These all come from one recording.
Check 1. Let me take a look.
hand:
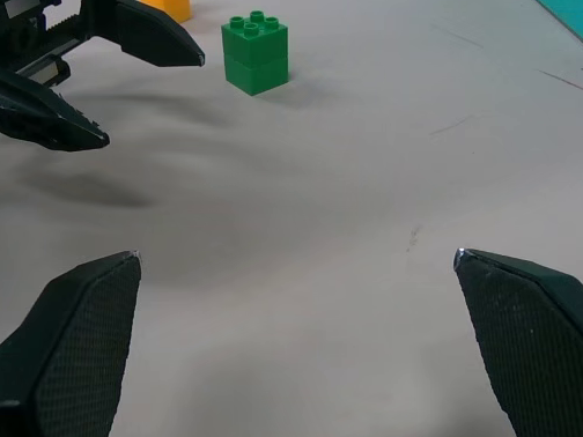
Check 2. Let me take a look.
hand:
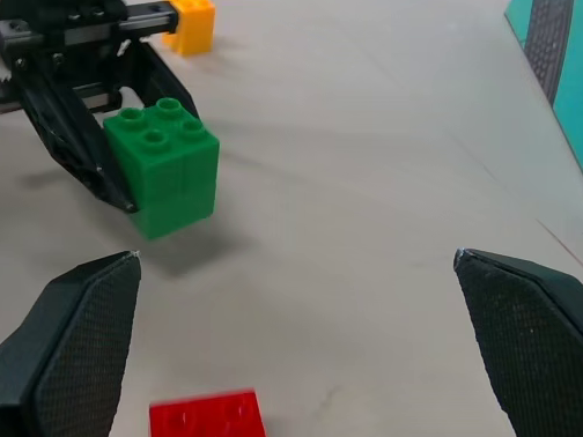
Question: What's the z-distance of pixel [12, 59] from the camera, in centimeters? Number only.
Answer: 16.2

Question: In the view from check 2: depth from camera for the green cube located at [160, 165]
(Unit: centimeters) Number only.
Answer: 15.6

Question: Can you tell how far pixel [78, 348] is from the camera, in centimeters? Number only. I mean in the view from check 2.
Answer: 6.6

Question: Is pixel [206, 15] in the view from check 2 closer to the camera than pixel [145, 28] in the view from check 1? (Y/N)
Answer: N

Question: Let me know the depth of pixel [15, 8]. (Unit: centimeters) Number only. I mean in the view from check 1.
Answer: 18.5

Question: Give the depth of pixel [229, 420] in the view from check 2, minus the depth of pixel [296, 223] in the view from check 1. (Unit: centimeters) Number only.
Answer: -7.2

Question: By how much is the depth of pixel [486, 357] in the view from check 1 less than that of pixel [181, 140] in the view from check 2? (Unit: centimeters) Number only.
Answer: 7.4

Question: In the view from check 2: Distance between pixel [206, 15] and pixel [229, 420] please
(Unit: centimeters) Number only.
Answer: 30.8

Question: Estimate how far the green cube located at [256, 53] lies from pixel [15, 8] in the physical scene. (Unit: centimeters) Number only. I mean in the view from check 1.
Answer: 13.1

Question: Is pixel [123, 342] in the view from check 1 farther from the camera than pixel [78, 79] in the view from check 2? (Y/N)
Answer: N

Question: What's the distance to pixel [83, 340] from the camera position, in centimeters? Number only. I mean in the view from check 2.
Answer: 6.8

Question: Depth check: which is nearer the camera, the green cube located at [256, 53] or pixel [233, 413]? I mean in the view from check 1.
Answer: pixel [233, 413]

